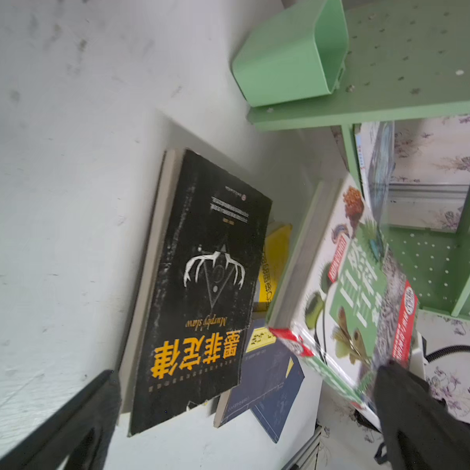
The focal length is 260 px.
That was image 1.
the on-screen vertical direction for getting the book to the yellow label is down
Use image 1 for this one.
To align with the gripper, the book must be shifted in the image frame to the right.
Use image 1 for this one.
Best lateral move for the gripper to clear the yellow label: left.
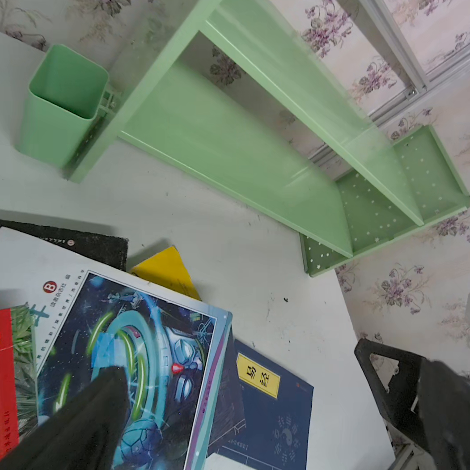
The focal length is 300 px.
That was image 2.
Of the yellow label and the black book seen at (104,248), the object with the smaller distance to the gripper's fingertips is the black book.
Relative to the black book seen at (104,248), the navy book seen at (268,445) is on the right in the image.
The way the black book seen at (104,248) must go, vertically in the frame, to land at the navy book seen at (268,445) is down.
